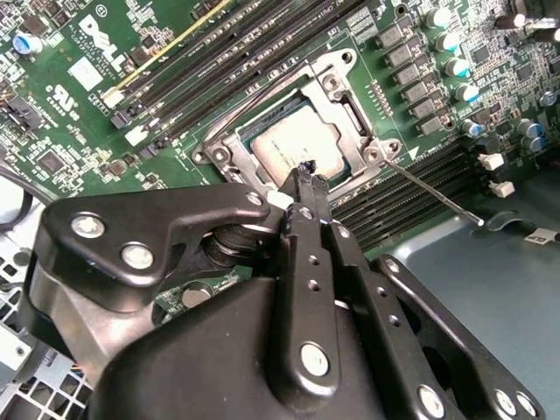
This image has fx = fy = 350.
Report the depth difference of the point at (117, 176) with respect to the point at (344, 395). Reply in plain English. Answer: 13.6 centimeters more distance.
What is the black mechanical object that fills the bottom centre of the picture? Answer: A robotic hand or gripper
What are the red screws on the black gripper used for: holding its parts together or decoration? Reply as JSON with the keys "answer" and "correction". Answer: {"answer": "holding its parts together", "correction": "The screws are silver, not red."}
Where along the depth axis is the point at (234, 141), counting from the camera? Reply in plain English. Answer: Approximately 18.6 centimeters.
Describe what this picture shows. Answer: A black robotic gripper reaches towards a processor in its socket on a green computer circuit board.
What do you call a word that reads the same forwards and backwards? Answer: A palindrome
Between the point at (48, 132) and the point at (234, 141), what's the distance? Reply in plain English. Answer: Straight line: 10.4 centimeters.
